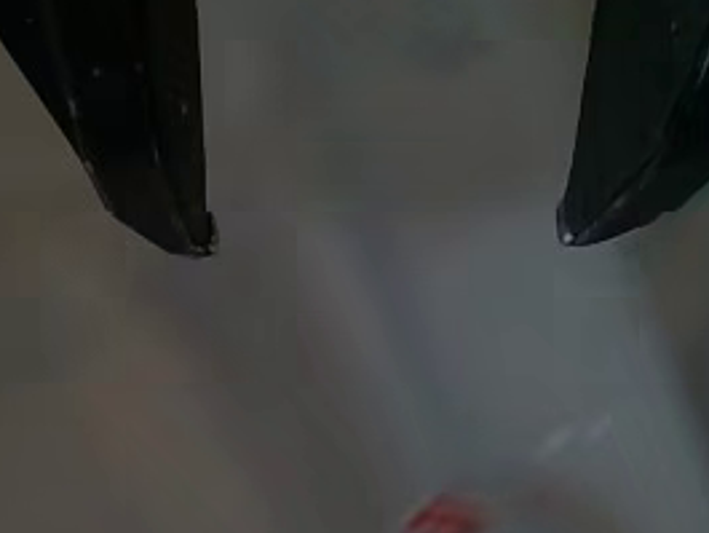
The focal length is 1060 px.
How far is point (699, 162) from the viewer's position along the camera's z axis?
0.304ft

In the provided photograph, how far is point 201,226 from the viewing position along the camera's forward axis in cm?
10.3

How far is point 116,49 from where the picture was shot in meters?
0.08

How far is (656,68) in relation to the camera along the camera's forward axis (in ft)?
0.28

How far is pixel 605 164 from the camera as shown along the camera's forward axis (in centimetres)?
10.0
